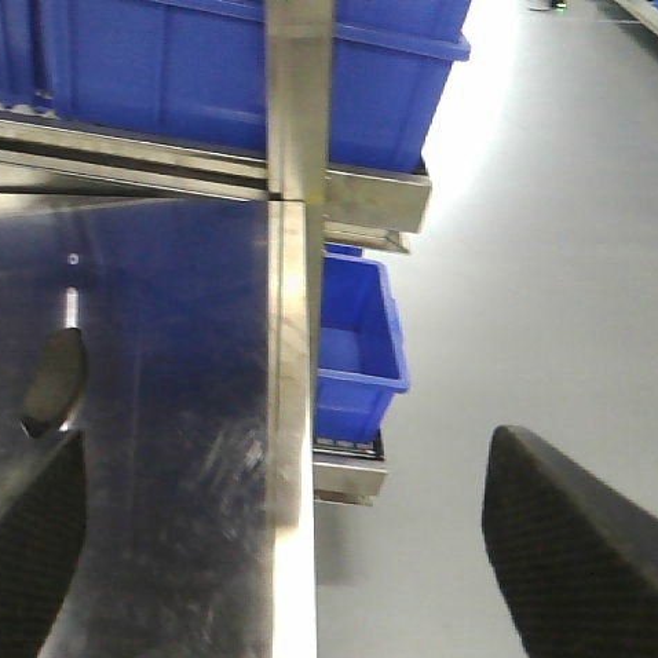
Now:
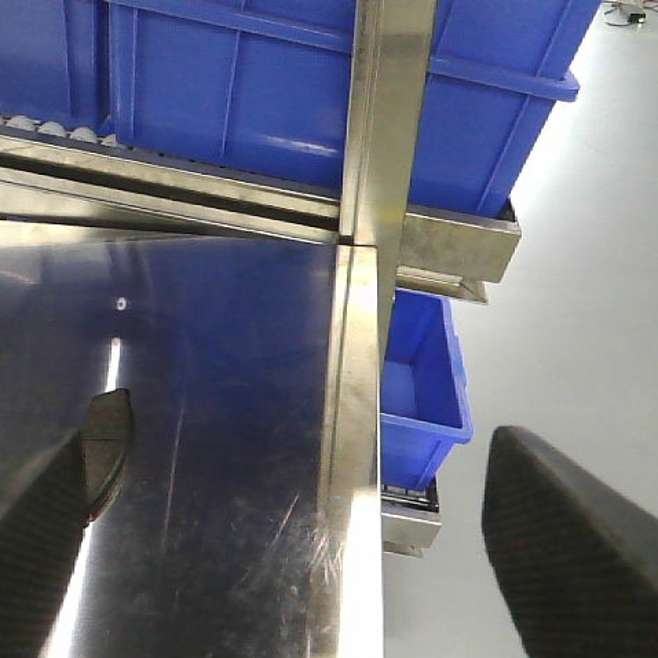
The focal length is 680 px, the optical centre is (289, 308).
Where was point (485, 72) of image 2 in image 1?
[392, 37]
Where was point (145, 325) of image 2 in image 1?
[93, 276]
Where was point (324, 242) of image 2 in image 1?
[255, 200]
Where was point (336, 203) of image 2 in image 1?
[264, 164]
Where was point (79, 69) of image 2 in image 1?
[15, 48]
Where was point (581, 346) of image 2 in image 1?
[512, 308]
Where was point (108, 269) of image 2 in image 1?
[54, 229]
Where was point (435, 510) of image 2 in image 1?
[381, 459]
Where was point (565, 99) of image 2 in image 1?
[461, 59]
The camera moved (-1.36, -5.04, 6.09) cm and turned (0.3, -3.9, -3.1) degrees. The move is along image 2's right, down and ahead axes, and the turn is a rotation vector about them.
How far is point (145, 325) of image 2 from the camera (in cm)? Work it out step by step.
Match in image 1: (93, 276)
Lens distortion: small
With the camera's turn undone = (93, 276) rotated by (-0.3, 3.9, 3.1) degrees = (144, 271)
Shift in y = 271 − 325 = -54 px
Pixels from centre = 271 − 308 = -37 px
Depth = (focal length × move down − pixels from centre × move ahead) ÷ shift = (680 × (-5.04) − (-37) × 6.09) ÷ (-54) = (-3427.2 − (-225.33)) ÷ (-54) = -3201.87 ÷ (-54) = 59.3 cm
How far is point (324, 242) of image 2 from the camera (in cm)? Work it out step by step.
Match in image 1: (255, 200)
Lens distortion: small
With the camera's turn undone = (255, 200) rotated by (-0.3, 3.9, 3.1) degrees = (307, 203)
Shift in y = 203 − 242 = -39 px
Pixels from centre = 203 − 308 = -105 px
Depth = (focal length × move down − pixels from centre × move ahead) ÷ shift = (680 × (-5.04) − (-105) × 6.09) ÷ (-39) = (-3427.2 − (-639.45)) ÷ (-39) = -2787.75 ÷ (-39) = 71.5 cm
